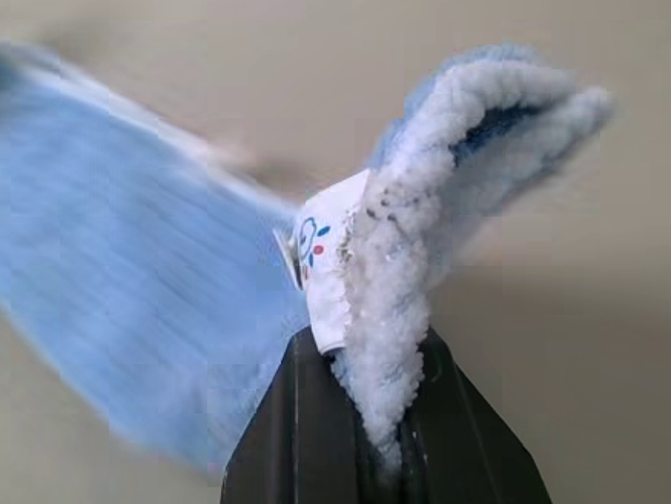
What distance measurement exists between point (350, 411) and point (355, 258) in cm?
1.8

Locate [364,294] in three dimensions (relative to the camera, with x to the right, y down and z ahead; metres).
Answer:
(0.003, 0.005, 0.071)

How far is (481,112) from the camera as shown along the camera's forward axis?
7.2 centimetres

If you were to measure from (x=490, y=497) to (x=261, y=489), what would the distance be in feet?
0.074

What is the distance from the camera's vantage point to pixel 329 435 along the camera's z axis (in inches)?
2.46

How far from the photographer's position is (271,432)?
0.064 meters

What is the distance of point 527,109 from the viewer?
0.078 m

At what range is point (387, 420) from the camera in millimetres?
66

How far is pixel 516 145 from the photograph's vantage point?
0.080 meters

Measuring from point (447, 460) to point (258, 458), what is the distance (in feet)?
0.063

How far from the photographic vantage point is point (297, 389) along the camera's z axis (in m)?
0.068

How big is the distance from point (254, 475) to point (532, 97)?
0.179 ft

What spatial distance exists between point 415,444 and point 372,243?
0.023 meters

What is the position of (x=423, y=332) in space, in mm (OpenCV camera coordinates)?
(10, 9, 70)

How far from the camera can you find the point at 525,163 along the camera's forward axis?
8.0cm

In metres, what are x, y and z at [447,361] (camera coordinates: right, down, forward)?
(0.013, 0.013, 0.071)

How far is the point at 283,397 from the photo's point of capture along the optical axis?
6.7cm
